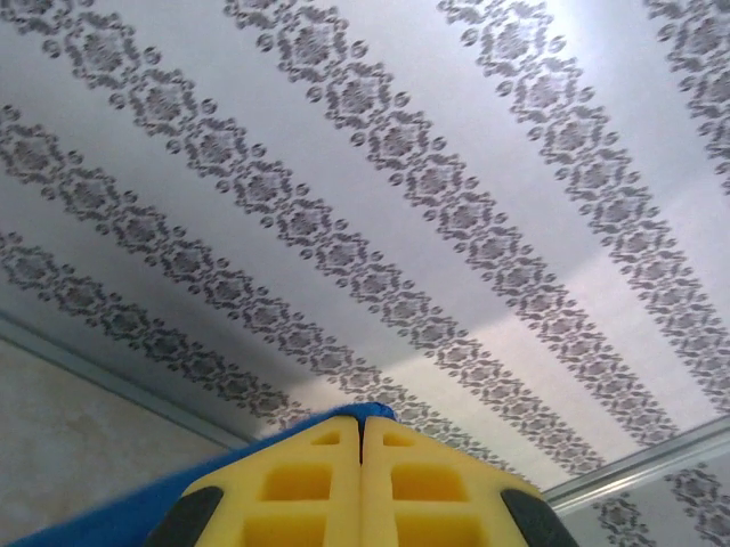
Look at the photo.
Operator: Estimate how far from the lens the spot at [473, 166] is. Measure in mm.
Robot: 468 millimetres
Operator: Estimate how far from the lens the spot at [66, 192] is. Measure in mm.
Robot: 458 millimetres
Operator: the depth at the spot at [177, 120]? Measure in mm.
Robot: 422 millimetres
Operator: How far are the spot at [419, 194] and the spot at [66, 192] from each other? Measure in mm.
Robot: 367 millimetres
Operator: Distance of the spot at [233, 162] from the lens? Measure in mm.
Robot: 451 millimetres
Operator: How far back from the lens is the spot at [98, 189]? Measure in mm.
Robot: 459 millimetres
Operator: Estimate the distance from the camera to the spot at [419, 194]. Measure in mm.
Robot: 484 millimetres
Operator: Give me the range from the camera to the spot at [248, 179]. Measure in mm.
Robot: 463 millimetres
